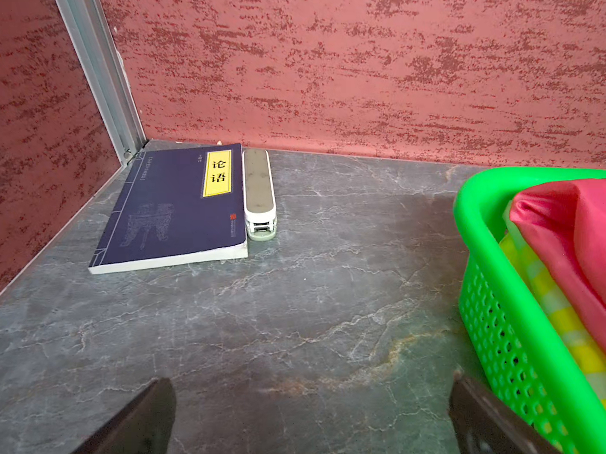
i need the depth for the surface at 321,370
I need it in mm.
201 mm
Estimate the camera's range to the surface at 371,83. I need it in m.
0.394 m
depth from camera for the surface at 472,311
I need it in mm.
203 mm
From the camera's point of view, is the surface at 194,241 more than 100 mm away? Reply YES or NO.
YES
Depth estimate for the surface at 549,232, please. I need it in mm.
171 mm
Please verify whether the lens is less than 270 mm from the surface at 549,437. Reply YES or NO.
YES
